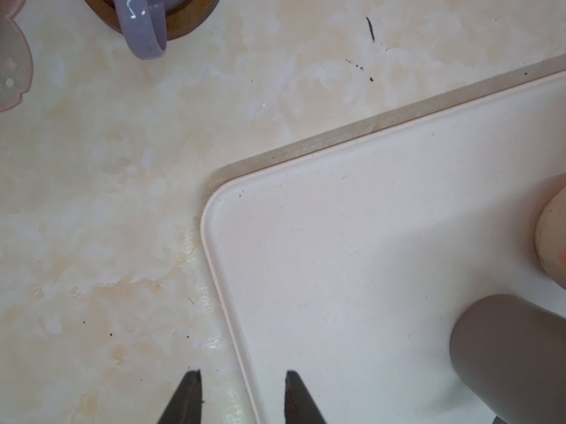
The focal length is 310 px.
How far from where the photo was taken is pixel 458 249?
254 millimetres

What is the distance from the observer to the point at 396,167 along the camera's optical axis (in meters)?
0.239

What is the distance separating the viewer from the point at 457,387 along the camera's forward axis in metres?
0.269

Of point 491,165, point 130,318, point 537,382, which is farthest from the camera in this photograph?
point 491,165

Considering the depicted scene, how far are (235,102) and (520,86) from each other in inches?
7.78

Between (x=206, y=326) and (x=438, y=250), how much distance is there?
0.615ft

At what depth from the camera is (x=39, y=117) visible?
198 mm

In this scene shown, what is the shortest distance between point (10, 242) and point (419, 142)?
1.029 ft

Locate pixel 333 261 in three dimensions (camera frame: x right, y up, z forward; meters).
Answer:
(0.036, -0.035, 0.241)

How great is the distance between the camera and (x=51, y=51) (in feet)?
0.639

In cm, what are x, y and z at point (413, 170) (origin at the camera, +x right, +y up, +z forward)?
(9.4, 2.9, 24.1)

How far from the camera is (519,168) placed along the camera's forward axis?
9.94 inches

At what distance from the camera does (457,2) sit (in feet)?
0.764

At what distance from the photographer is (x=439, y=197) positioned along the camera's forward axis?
0.247 metres

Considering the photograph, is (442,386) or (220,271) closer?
(220,271)

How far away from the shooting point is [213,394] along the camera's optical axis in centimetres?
24.3

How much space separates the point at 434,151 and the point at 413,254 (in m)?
0.073

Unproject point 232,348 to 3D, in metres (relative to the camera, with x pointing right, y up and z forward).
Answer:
(-0.042, -0.102, 0.241)

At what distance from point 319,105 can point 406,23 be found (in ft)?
0.261

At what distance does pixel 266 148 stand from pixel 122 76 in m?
0.114

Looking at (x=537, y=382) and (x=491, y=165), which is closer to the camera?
(x=537, y=382)

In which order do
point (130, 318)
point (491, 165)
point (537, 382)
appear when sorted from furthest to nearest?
1. point (491, 165)
2. point (130, 318)
3. point (537, 382)

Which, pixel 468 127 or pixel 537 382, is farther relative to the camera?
pixel 468 127
